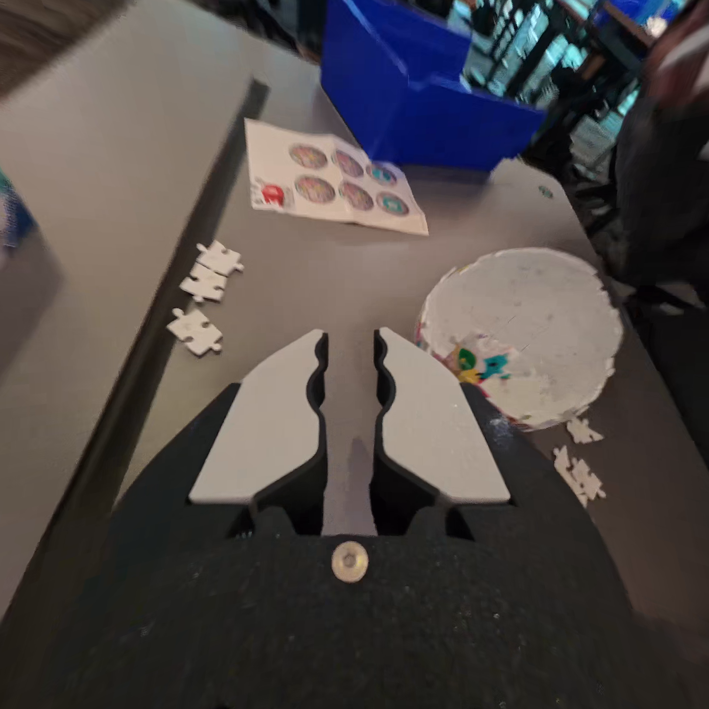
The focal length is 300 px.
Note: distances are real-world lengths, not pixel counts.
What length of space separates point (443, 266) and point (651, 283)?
357 millimetres

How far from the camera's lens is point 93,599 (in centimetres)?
4.8

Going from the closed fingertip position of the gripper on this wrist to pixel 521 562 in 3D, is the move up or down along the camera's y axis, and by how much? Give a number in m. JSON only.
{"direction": "down", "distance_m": 0.046}

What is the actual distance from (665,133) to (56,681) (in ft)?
1.669

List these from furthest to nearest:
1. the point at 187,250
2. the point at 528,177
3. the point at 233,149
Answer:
the point at 528,177 > the point at 233,149 > the point at 187,250

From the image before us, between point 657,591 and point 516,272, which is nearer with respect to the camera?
point 516,272

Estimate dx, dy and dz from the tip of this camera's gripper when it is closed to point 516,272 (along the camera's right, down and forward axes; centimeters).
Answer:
(12.2, -5.2, 8.0)

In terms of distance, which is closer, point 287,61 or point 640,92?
point 640,92

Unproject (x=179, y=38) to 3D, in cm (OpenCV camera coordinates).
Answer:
(-22.3, -40.3, 37.9)

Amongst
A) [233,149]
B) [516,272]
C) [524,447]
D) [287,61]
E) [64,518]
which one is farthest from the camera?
[287,61]

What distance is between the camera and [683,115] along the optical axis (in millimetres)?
233

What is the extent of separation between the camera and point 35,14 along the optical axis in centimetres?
127.3

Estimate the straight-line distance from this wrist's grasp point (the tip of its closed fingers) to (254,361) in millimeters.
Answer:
108

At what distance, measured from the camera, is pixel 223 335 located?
8.78 inches

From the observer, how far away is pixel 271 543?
0.168 feet

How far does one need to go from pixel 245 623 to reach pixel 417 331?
19.3cm

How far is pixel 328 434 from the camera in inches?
8.51

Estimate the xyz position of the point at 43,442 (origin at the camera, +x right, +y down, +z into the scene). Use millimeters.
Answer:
(-168, 47, 161)

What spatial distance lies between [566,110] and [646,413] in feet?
10.175

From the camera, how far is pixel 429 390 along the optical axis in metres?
0.091

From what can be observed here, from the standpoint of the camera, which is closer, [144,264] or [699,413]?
[144,264]

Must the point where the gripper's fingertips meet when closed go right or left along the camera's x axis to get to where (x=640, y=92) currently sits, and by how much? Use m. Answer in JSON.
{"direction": "right", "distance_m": 0.309}

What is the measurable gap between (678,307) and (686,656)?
427 mm

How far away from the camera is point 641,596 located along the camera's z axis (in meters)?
0.241

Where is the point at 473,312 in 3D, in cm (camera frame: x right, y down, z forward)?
(9.9, -3.4, 24.7)

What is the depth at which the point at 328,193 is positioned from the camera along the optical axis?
342mm

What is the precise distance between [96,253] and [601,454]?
1.568ft
